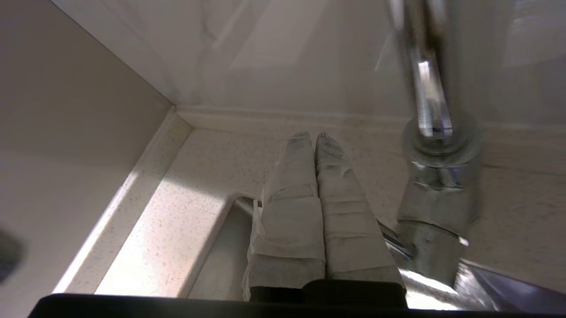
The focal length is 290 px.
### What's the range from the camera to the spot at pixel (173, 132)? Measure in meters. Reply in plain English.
From the lens, the spot at pixel (173, 132) is about 0.525 metres away.

